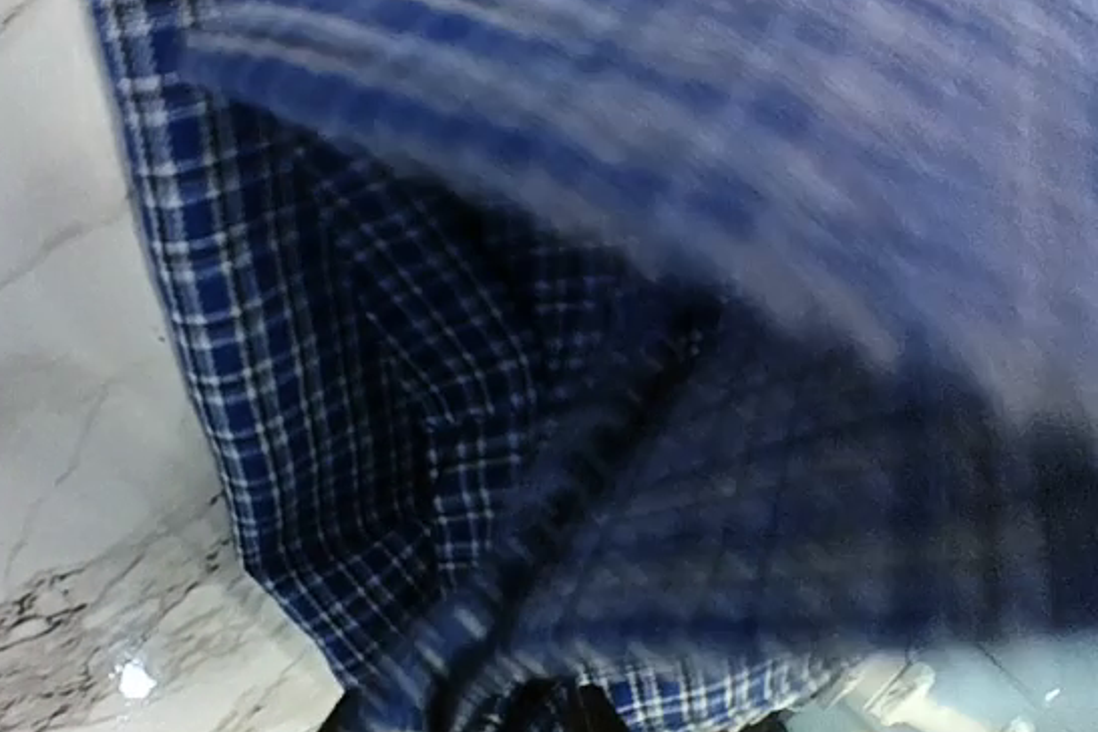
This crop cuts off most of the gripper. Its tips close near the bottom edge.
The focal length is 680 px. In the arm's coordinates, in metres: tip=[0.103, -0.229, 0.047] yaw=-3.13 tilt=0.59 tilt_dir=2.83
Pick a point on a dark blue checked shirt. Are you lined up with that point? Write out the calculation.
Dark blue checked shirt: at (537, 342)
Spot straight below the gripper: (473, 718)
Error right in the image ≈ 0.029 m
Error up in the image ≈ 0.044 m
Image right, in the arm's axes = (cos(yaw), sin(yaw)) = (cos(-3.13), sin(-3.13)) = (-1.000, -0.012)
Image up, in the arm's axes = (-sin(yaw), cos(yaw)) = (0.012, -1.000)
Move = error right · image right + error up · image up = 0.029 · (-1.000, -0.012) + 0.044 · (0.012, -1.000) = (-0.028, -0.044) m
New position = tip + move = (0.103, -0.229) + (-0.028, -0.044) = (0.075, -0.273) m
Distance to move = √((-0.028)² + (-0.044)²) = 0.052 m
Lined up (within 0.02 m)? 0.052 ≥ 0.02, so no
